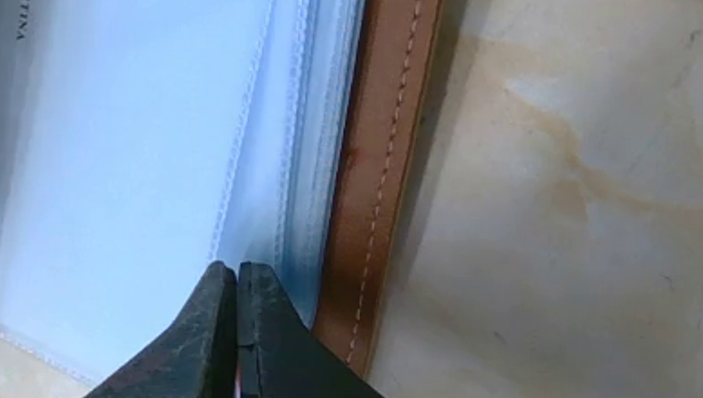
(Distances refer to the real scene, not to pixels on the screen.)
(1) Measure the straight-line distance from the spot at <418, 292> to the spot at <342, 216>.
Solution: 2.0 cm
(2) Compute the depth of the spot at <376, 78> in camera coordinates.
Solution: 13.4 cm
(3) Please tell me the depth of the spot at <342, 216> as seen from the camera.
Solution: 14.1 cm
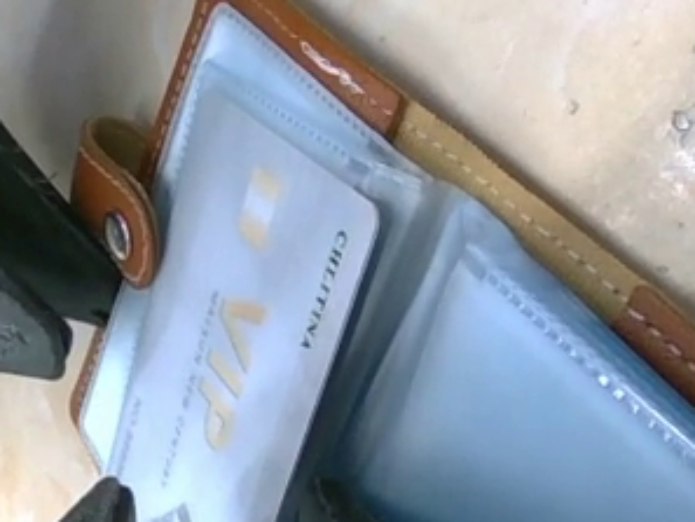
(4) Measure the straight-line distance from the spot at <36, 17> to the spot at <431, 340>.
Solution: 16.1 cm
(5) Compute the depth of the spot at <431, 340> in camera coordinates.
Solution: 13.3 cm
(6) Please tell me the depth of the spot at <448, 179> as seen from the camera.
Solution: 13.6 cm
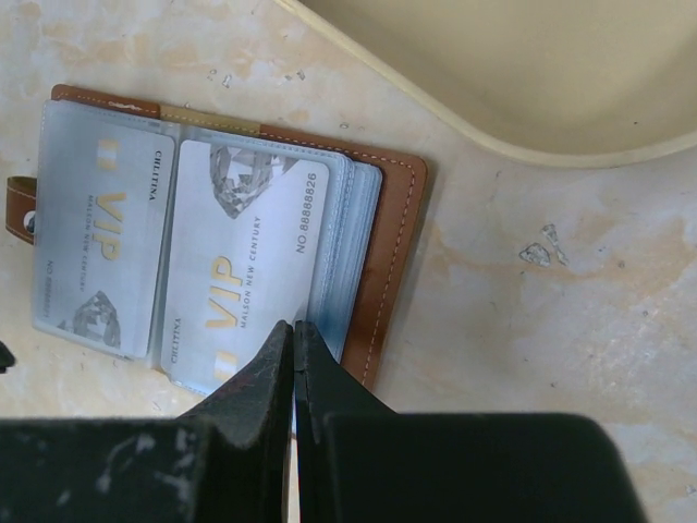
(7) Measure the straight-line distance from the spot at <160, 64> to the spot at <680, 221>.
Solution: 17.0 cm
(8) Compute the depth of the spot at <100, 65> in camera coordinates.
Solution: 17.9 cm
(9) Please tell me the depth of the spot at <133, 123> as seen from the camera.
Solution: 16.5 cm
